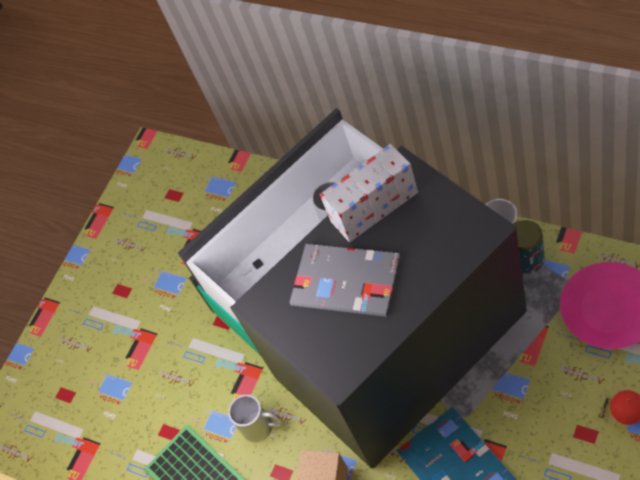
1. How far does the camera sit from the box near x=369, y=192 in feet? A rough figure will do. Digits only.
6
2. what is distance of pixel x=311, y=245 to the camera
(Unit: feet) A rough figure will do. Digits only.
7
3. If I'm looking through this camera, how far away is the mug near x=252, y=418 in feet? A rough figure will do. Digits only.
7
4. how far away is pixel x=183, y=474 from the camera in this shot
(Unit: feet) A rough figure will do. Digits only.
7
5. Of the plate near x=603, y=305 and pixel x=203, y=211, which has the smaller depth?
plate near x=603, y=305
